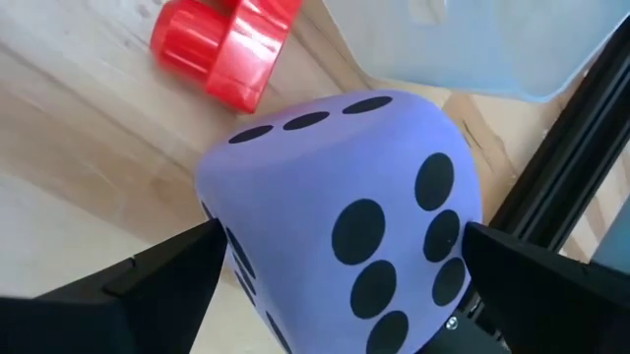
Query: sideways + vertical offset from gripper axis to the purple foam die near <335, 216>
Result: Left 6 mm; up 20 mm.
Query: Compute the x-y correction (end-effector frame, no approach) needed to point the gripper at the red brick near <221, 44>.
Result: Left 41 mm; up 60 mm.
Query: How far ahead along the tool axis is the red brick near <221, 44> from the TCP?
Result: 15 mm.
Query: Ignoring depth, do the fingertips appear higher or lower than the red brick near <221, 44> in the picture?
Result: Lower.
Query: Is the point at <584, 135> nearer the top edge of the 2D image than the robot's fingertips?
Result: Yes.
